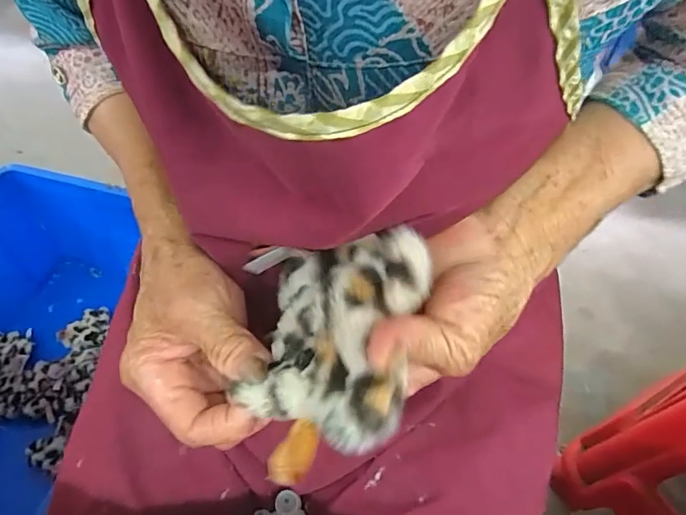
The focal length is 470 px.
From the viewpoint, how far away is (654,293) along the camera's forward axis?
1.277 metres

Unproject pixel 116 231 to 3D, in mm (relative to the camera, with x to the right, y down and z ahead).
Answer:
(-514, -60, 1075)

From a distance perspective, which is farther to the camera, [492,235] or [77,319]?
[77,319]

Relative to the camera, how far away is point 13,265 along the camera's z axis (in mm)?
984

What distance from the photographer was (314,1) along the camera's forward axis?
0.537 ft

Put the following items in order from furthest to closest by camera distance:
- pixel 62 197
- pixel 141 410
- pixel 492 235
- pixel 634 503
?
pixel 62 197 > pixel 634 503 > pixel 141 410 > pixel 492 235

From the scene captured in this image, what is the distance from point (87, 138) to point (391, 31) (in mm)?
1559

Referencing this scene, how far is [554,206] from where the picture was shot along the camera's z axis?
24.4 cm

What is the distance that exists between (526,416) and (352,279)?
0.190 meters

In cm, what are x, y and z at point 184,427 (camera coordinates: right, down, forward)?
(-7.6, 8.1, 22.6)

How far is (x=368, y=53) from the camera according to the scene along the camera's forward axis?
17.6cm

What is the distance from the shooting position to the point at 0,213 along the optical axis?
3.083 feet

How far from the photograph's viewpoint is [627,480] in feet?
2.399

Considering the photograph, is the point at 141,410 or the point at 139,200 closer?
the point at 139,200

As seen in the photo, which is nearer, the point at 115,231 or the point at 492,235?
the point at 492,235

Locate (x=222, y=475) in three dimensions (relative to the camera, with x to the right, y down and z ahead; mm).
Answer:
(-83, 150, 326)

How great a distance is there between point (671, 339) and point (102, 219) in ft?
4.445

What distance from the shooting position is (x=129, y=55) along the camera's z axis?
186 millimetres

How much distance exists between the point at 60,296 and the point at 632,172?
1.140m

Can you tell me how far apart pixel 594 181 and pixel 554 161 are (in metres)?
0.023

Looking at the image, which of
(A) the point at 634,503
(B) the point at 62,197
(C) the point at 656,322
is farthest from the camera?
(C) the point at 656,322

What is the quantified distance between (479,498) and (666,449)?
1.764 ft

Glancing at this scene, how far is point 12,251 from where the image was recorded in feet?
3.191
